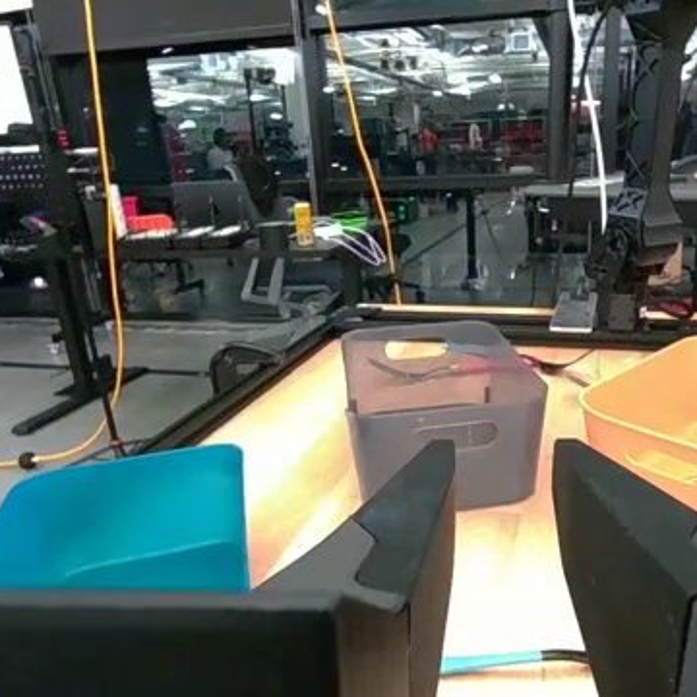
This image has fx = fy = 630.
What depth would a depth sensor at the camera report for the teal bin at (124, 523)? Roughly 389 millimetres.
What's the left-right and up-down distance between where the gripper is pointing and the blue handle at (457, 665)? That's 4 millimetres left and 191 millimetres down.
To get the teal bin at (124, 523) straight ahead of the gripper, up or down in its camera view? Down, in the camera frame.
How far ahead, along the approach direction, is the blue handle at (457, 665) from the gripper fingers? 138 millimetres ahead.
